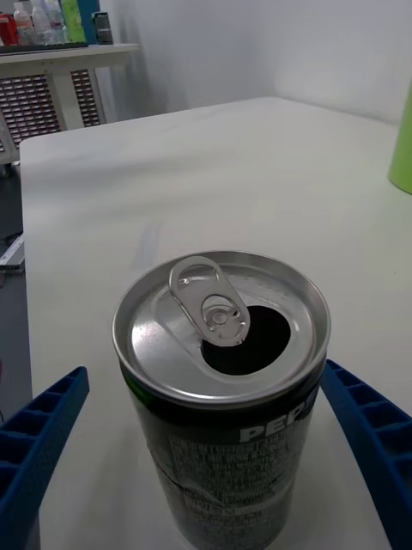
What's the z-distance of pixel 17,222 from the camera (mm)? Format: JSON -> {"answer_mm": 2335}
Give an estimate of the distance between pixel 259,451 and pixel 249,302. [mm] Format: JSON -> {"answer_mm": 34}
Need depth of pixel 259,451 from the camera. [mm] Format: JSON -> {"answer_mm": 73}
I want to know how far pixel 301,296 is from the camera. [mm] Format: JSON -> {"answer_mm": 84}
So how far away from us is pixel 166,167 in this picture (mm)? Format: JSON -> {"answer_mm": 474}
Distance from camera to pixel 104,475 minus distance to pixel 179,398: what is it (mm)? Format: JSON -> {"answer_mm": 85}
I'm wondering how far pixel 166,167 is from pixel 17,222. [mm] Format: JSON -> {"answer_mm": 2248}
